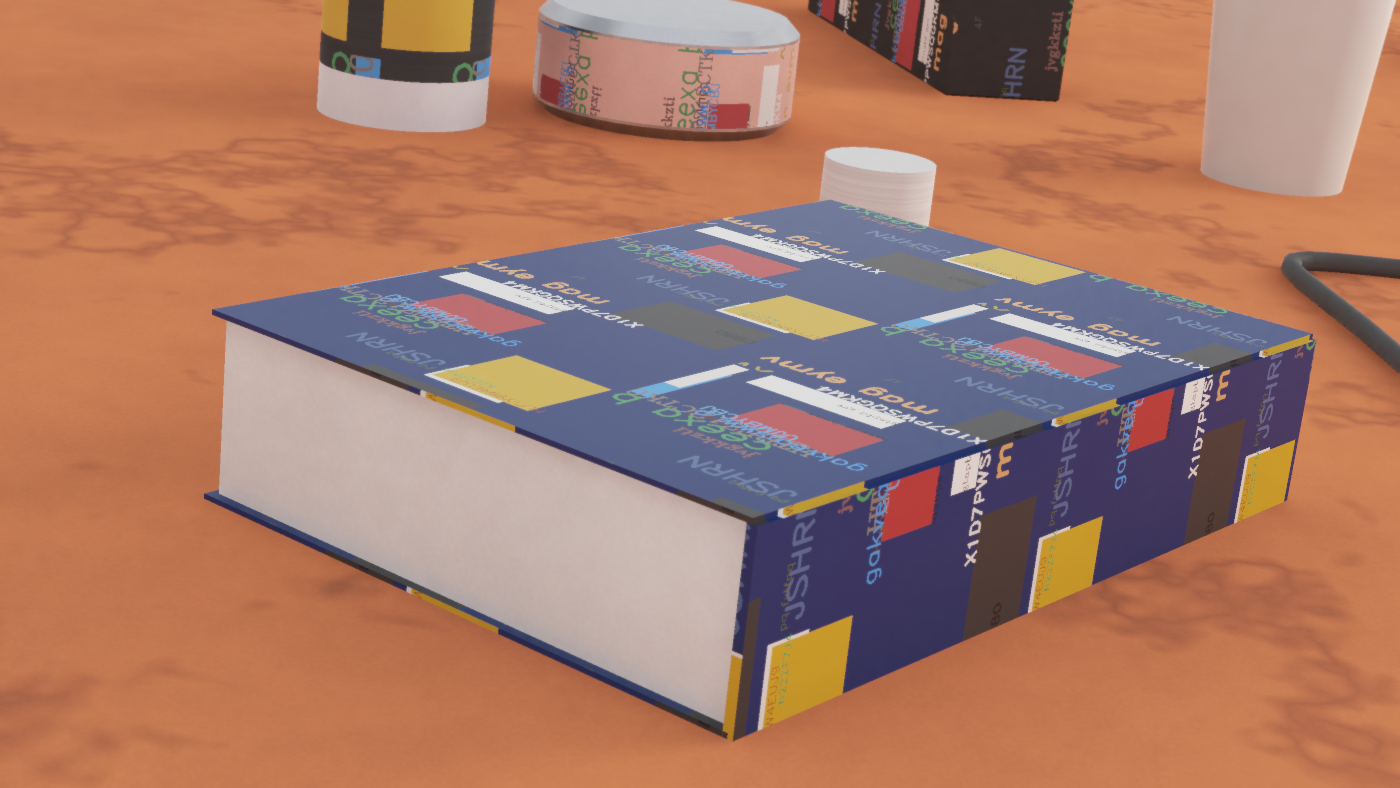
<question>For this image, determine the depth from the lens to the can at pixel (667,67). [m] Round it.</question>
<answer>0.75</answer>
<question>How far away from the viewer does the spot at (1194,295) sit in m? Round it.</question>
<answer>0.63</answer>
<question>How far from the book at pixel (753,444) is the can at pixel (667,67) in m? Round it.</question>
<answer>0.39</answer>
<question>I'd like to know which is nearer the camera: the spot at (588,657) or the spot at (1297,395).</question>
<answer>spot at (588,657)</answer>
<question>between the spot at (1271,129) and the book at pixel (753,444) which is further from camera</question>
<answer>spot at (1271,129)</answer>
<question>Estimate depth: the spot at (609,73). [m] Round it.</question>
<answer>0.75</answer>
